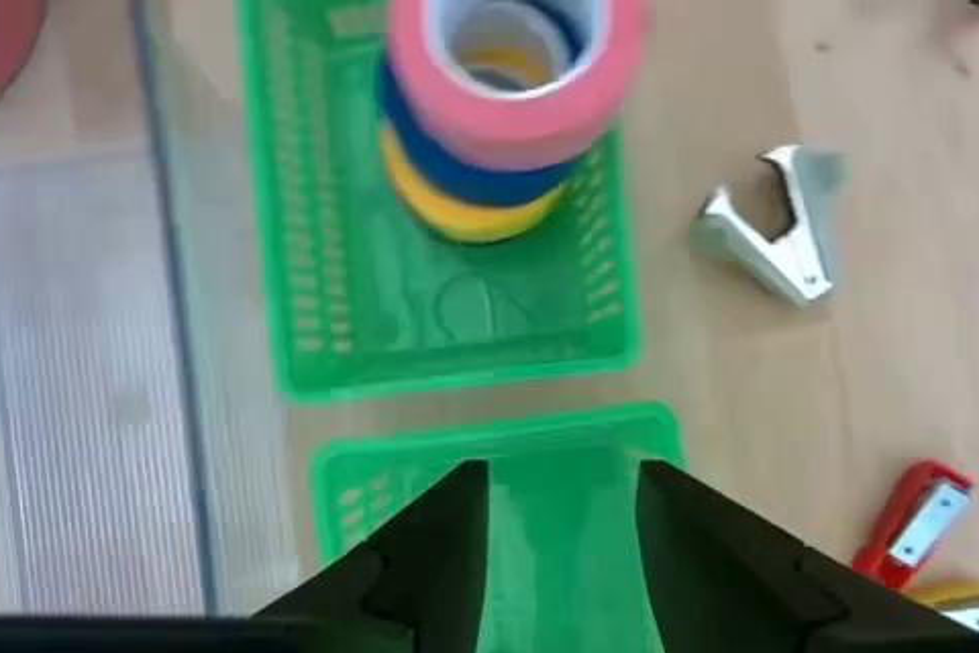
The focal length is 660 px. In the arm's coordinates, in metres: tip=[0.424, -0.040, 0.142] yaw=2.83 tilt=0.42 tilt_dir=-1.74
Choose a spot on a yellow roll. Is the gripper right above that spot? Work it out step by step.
Yellow roll: pixel (474, 223)
Spot straight below the gripper: (552, 447)
Offset right in the image ~ -0.025 m
Offset up in the image ~ 0.074 m
Image right, in the arm's axes = (cos(yaw), sin(yaw)) = (cos(2.83), sin(2.83)) = (-0.952, 0.307)
Image up, in the arm's axes = (-sin(yaw), cos(yaw)) = (-0.307, -0.952)
Move = offset right * image right + offset up * image up = -0.025 * (-0.952, 0.307) + 0.074 * (-0.307, -0.952) = (0.001, -0.078) m
New position = tip + move = (0.424, -0.040) + (0.001, -0.078) = (0.425, -0.118) m
Length of the move = sqrt(0.001**2 + (-0.078)**2) = 0.078 m
Lined up (within 0.02 m)? 0.078 >= 0.02, so no
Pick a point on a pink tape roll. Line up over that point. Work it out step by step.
Pink tape roll: pixel (514, 131)
Spot straight below the gripper: (552, 447)
Offset right in the image ~ -0.010 m
Offset up in the image ~ 0.082 m
Image right, in the arm's axes = (cos(yaw), sin(yaw)) = (cos(2.83), sin(2.83)) = (-0.952, 0.307)
Image up, in the arm's axes = (-sin(yaw), cos(yaw)) = (-0.307, -0.952)
Move = offset right * image right + offset up * image up = -0.010 * (-0.952, 0.307) + 0.082 * (-0.307, -0.952) = (-0.016, -0.081) m
New position = tip + move = (0.424, -0.040) + (-0.016, -0.081) = (0.408, -0.121) m
Length of the move = sqrt((-0.016)**2 + (-0.081)**2) = 0.083 m
Lined up already (within 0.02 m)? 0.083 >= 0.02, so no
